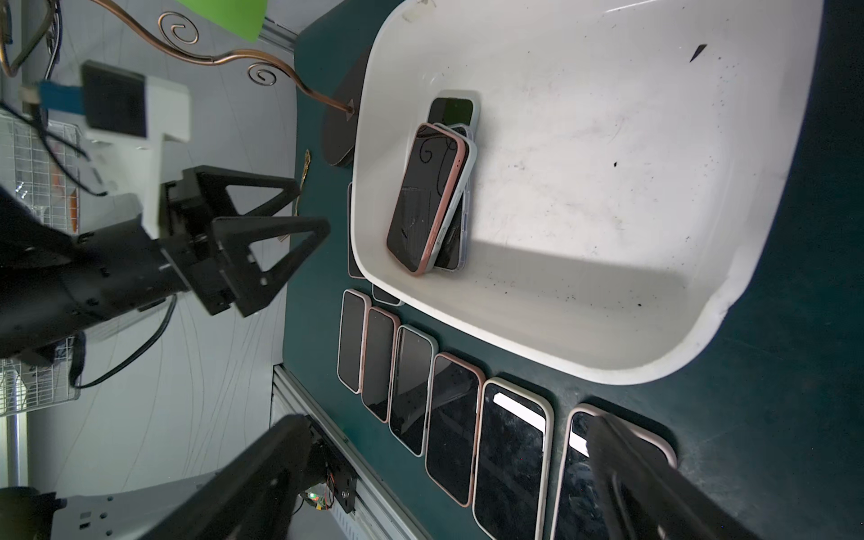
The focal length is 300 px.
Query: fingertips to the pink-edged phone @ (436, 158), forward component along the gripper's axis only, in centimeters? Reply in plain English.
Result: Along the tool axis, the pink-edged phone @ (436, 158) sits beyond the tool tip by 27.8 cm.
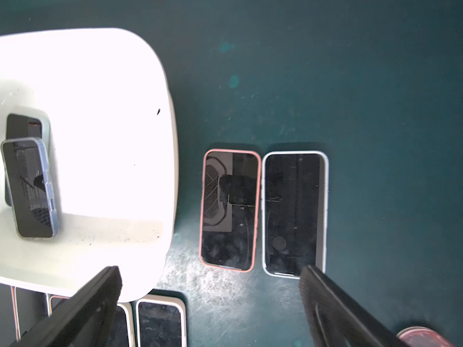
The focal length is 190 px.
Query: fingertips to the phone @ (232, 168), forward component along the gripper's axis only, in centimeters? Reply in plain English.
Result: Along the tool axis, the phone @ (232, 168) sits beyond the tool tip by 17.0 cm.
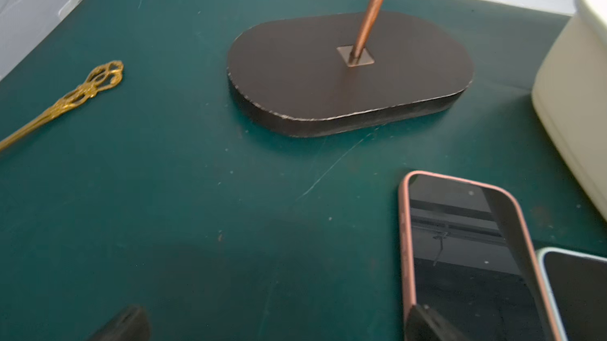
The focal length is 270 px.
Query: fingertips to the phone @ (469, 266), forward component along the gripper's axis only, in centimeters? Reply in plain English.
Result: Along the tool axis, the phone @ (469, 266) sits beyond the tool tip by 4.9 cm.
